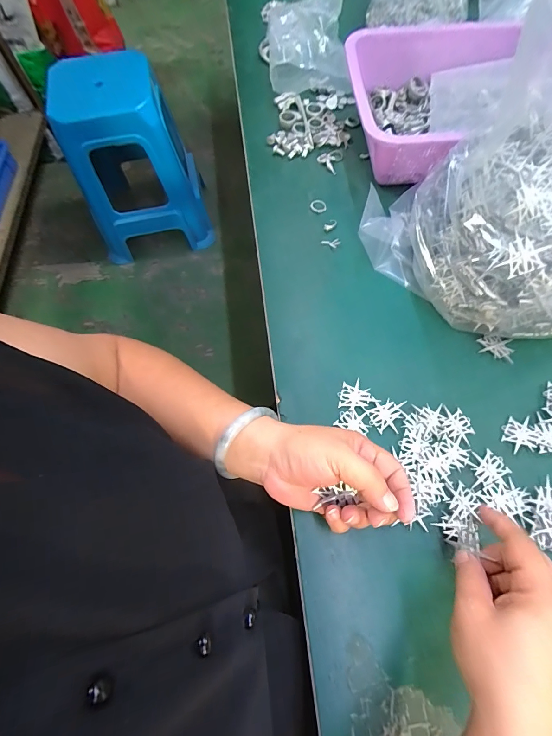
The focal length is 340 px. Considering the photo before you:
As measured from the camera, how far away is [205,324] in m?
1.223

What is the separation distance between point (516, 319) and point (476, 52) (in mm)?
428

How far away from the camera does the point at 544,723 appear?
162 mm

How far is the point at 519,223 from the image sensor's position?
29.3 cm

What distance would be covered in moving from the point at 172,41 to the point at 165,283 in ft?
4.454

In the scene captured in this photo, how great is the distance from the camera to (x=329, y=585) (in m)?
0.279

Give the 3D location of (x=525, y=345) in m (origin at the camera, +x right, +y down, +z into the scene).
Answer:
(0.269, -0.023, 0.357)

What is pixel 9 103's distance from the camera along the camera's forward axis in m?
1.273

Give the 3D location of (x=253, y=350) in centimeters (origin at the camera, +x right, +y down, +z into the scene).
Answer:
(-7.4, -5.6, 118.9)

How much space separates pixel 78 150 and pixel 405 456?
3.897 feet

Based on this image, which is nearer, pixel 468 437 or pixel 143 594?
pixel 143 594

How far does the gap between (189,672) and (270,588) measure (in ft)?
0.454

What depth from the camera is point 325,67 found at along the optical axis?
20.59 inches

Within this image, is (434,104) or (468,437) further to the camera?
(434,104)

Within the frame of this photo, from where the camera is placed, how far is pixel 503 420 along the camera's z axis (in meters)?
0.325

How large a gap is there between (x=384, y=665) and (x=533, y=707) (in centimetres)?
11.7

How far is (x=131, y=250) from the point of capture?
52.49 inches

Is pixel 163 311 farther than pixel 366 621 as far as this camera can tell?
Yes

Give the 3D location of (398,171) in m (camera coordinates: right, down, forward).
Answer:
(0.154, -0.245, 0.431)

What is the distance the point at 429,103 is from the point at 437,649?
641 millimetres

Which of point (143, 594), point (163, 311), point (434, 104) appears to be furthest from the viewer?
point (163, 311)

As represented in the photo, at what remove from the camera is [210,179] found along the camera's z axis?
1467 millimetres

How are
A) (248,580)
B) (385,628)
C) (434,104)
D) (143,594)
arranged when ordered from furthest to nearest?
1. (434,104)
2. (385,628)
3. (248,580)
4. (143,594)
